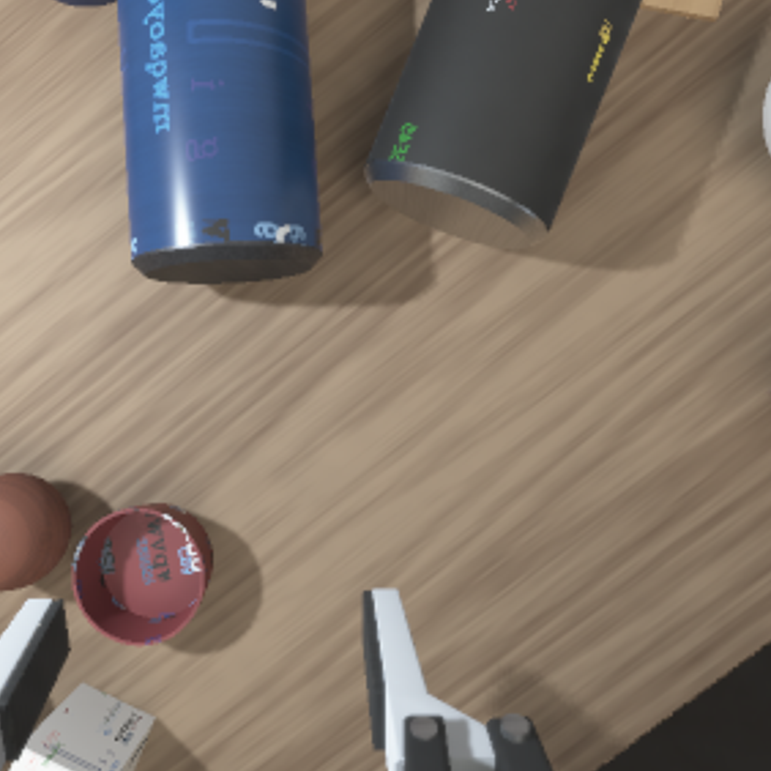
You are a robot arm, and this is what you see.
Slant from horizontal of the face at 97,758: 90°
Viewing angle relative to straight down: 2°
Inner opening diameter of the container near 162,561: 47 millimeters
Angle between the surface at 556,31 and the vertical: 73°
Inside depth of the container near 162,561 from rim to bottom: 19 millimeters
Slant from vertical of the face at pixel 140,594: 89°
